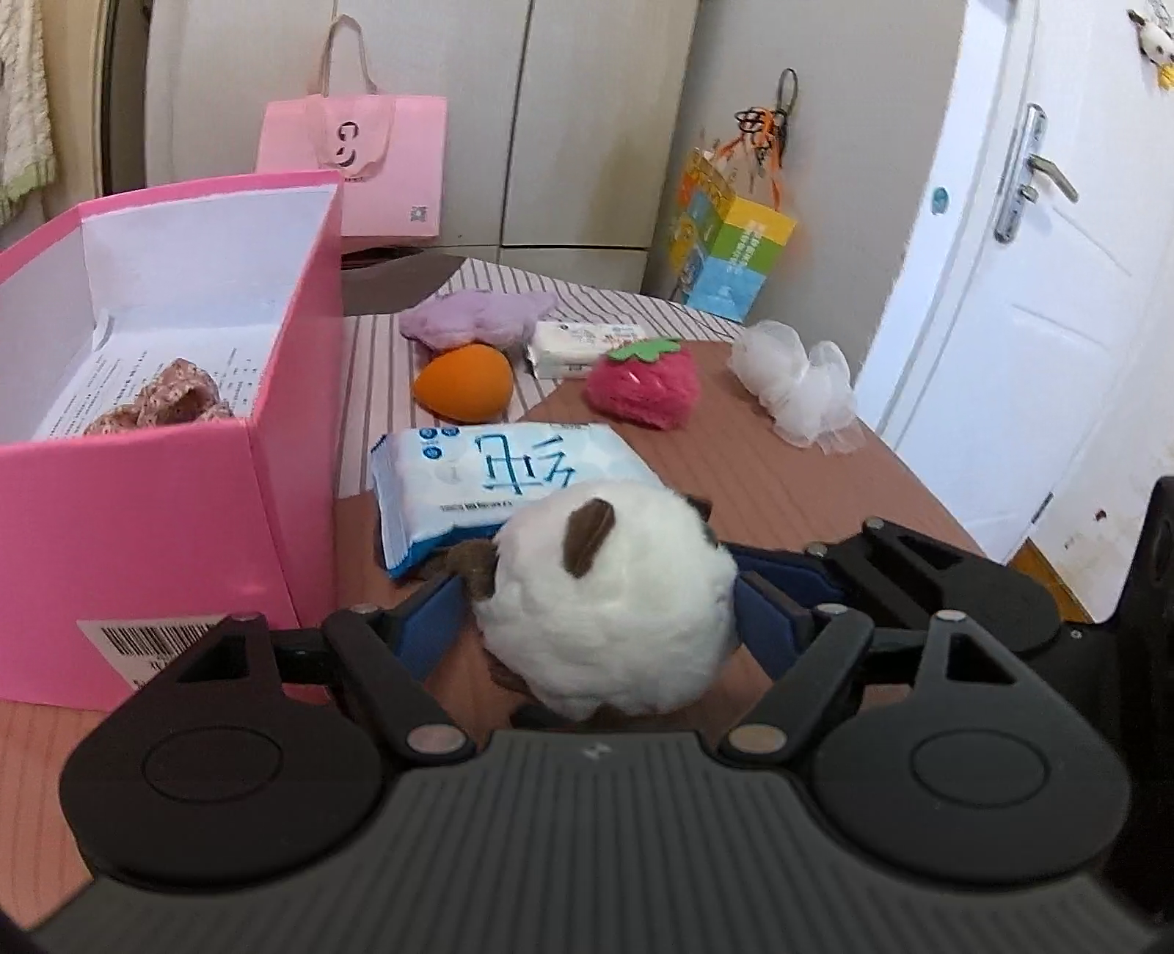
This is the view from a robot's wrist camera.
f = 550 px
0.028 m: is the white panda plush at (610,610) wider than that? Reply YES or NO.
YES
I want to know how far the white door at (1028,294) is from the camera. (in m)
0.647 m
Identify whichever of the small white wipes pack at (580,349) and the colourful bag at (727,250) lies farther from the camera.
the colourful bag
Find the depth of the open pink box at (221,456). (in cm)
8.2 cm
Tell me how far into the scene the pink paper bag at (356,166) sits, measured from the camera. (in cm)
72.3 cm
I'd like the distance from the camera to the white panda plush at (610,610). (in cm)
12.5 cm
